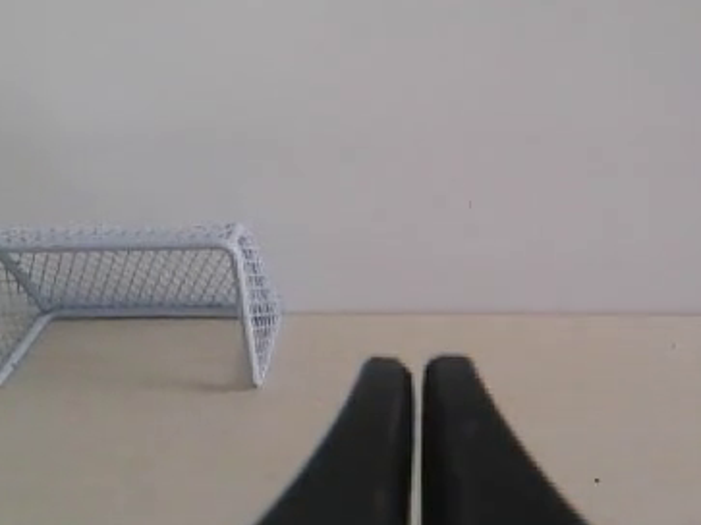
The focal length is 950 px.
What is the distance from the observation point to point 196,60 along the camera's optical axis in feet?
2.15

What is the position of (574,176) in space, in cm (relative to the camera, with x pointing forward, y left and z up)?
(66.4, -15.9, 6.0)

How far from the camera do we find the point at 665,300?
0.71 meters

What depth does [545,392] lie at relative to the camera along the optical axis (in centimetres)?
66.8

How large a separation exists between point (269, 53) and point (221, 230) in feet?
0.41

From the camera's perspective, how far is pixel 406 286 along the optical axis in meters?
0.74

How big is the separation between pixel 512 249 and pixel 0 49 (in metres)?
0.39

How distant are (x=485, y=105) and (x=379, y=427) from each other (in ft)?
1.85

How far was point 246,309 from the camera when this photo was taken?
68.1 cm

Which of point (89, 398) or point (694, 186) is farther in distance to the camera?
point (89, 398)

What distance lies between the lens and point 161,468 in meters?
0.65

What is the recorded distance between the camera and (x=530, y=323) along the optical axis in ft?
2.42

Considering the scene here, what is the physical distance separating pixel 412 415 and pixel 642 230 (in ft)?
2.03

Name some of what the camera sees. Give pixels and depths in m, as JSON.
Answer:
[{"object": "goal", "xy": [120, 294], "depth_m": 0.778}]

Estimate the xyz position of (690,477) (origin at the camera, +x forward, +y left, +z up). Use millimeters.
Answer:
(592, -210, -133)

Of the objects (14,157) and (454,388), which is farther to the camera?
(14,157)

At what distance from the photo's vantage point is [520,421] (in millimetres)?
647
